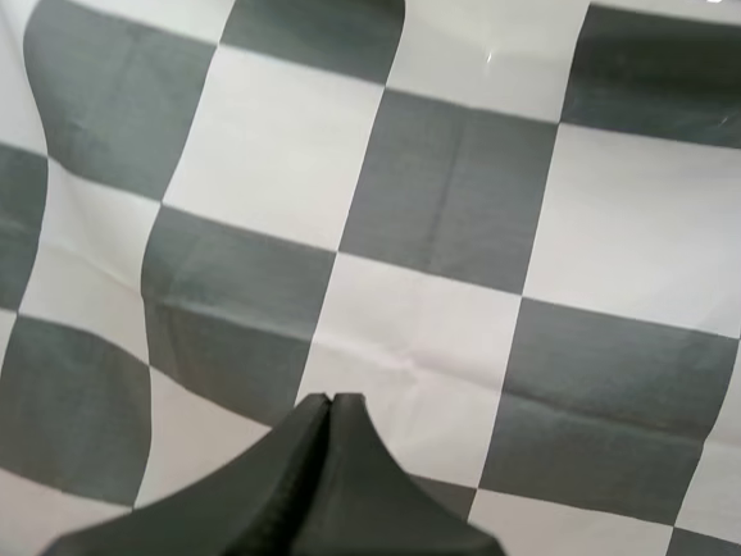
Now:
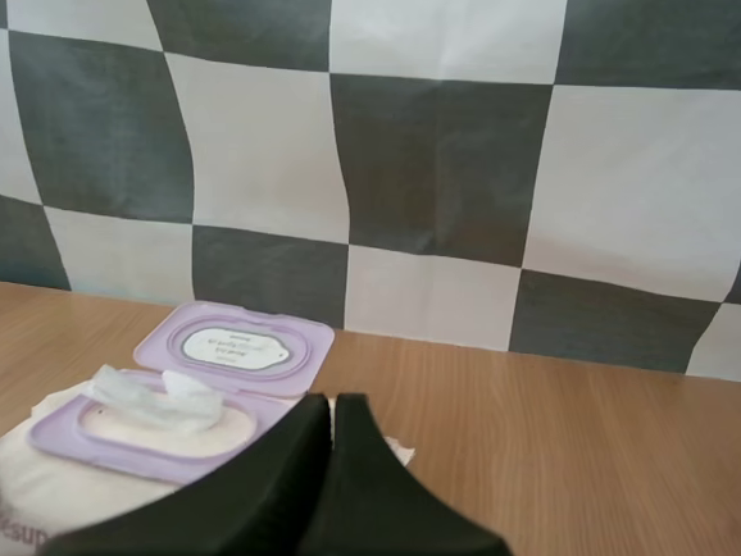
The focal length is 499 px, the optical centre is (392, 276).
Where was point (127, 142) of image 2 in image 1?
[93, 425]
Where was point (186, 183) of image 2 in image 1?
[138, 472]
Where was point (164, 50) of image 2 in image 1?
[150, 365]
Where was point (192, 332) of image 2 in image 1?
out of view
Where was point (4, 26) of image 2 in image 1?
[15, 310]
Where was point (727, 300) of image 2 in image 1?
out of view
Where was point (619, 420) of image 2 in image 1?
out of view
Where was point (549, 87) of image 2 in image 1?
[477, 482]
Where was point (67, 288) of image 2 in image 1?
out of view
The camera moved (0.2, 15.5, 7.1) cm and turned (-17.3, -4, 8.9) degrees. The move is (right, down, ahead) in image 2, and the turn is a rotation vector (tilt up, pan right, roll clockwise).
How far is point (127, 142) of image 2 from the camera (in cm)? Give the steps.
In image 1: (93, 425)
Lens distortion: small
Without the rotation = (93, 425) rotated by (17.3, 4, -8.9) degrees = (165, 306)
Shift in y = 306 - 142 = 164 px
Pixels from centre = 306 - 276 = 30 px
Depth = (focal length * move down - pixels from centre * move ahead) / shift = (499 * 15.5 - 30 * 7.1) / 164 = (7734.5 - 213) / 164 = 7521.5 / 164 = 45.9 cm
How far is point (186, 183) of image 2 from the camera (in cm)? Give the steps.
In image 1: (138, 472)
Lens distortion: small
Without the rotation = (138, 472) rotated by (17.3, 4, -8.9) degrees = (216, 339)
Shift in y = 339 - 183 = 156 px
Pixels from centre = 339 - 276 = 63 px
Depth = (focal length * move down - pixels from centre * move ahead) / shift = (499 * 15.5 - 63 * 7.1) / 156 = (7734.5 - 447.3) / 156 = 7287.2 / 156 = 46.7 cm
